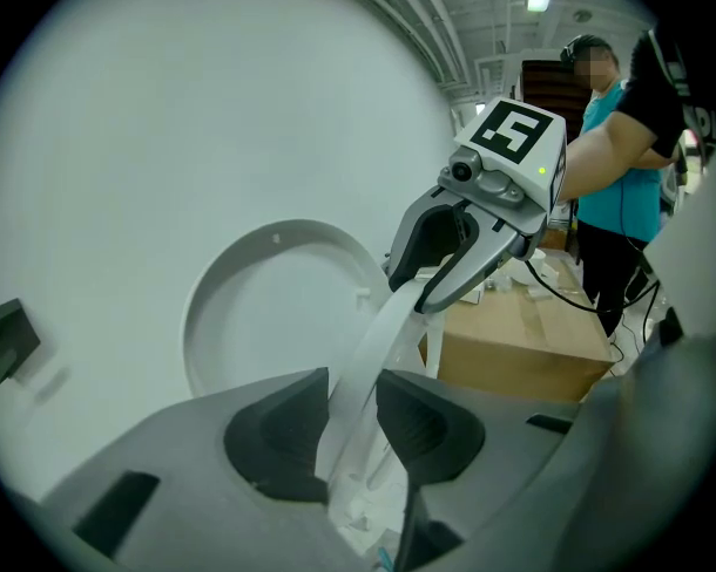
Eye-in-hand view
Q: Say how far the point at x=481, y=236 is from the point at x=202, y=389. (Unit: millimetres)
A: 287 millimeters
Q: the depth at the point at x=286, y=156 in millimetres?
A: 402 millimeters
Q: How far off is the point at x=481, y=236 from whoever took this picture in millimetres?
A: 119 millimeters
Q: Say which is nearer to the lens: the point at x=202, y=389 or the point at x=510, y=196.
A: The point at x=510, y=196
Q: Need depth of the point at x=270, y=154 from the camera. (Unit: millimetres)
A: 367 millimeters
